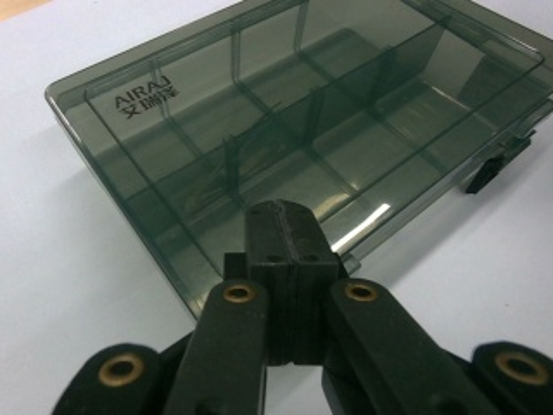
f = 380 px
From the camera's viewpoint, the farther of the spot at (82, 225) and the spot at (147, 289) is the spot at (82, 225).
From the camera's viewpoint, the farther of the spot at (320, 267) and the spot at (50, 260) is the spot at (50, 260).
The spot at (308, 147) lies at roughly 0.24 metres from the camera.
